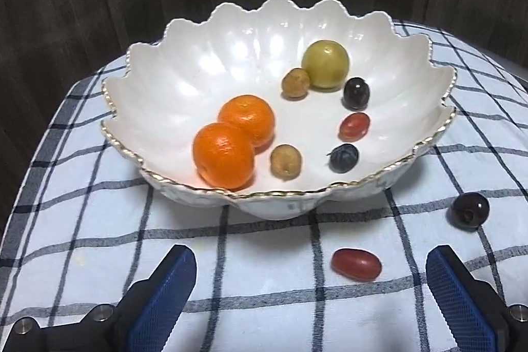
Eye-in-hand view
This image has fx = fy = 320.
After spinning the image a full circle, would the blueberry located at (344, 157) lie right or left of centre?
Right.
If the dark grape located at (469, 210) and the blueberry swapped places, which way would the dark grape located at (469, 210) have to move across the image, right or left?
Left.
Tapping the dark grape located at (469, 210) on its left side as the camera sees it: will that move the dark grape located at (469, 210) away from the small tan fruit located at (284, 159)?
Yes.
